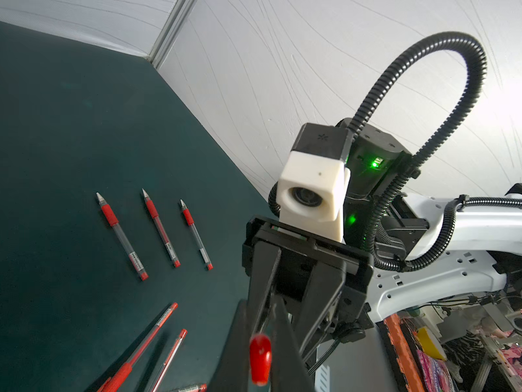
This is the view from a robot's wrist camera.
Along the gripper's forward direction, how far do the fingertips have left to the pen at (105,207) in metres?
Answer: roughly 0.202m
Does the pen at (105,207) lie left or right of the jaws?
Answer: left
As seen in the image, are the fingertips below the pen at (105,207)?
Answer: yes
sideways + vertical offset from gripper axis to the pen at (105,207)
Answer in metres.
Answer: left by 0.211m, then down by 0.073m
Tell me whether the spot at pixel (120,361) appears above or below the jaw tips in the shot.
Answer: below
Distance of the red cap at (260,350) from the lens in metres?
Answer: roughly 0.078m
